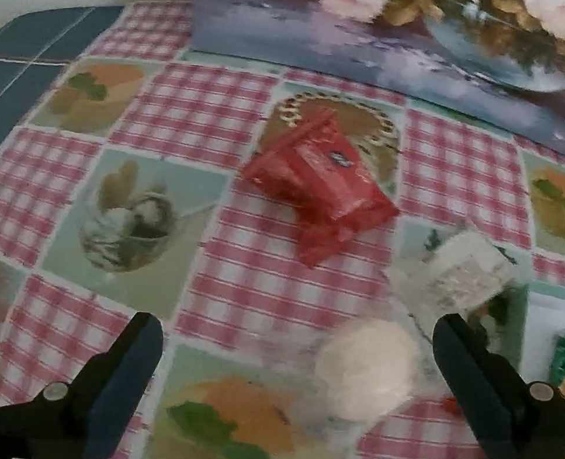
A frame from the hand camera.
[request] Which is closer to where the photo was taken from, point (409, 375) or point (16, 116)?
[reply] point (409, 375)
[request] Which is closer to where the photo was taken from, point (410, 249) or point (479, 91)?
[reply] point (410, 249)
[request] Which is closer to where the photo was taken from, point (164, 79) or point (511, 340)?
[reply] point (511, 340)
